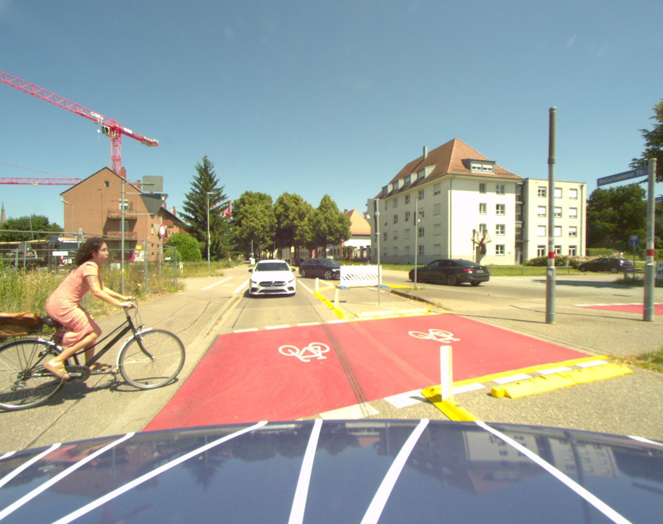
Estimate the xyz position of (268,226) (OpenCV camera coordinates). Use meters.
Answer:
(-13.27, -7.43, 65.37)

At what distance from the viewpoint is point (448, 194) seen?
40872mm

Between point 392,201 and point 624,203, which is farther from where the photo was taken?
point 624,203

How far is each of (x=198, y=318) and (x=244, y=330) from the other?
175cm

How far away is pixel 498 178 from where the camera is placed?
136 ft

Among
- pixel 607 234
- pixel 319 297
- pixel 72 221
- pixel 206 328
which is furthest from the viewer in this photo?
pixel 607 234

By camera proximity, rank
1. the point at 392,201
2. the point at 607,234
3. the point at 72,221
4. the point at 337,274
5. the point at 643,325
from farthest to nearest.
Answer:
the point at 607,234 > the point at 392,201 > the point at 72,221 > the point at 337,274 > the point at 643,325

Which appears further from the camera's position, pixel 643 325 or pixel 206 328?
pixel 643 325

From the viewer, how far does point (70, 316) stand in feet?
10.6

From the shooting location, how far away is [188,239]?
45.6 meters

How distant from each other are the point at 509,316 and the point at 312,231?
49365 millimetres

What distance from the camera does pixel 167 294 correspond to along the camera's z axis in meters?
12.0

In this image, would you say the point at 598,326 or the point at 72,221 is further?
the point at 72,221

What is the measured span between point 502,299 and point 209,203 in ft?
155

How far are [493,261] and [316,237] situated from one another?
28217 mm

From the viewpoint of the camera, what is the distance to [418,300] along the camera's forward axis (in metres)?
10.8

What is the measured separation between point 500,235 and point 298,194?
47.1 metres

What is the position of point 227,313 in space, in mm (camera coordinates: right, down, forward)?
(-3035, 1492, 9007)

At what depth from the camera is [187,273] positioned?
26110mm

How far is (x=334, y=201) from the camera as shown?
159ft

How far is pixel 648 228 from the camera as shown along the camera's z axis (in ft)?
224

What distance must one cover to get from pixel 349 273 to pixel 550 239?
42.2 m

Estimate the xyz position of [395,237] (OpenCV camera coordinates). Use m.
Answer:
(10.78, -4.17, 54.13)
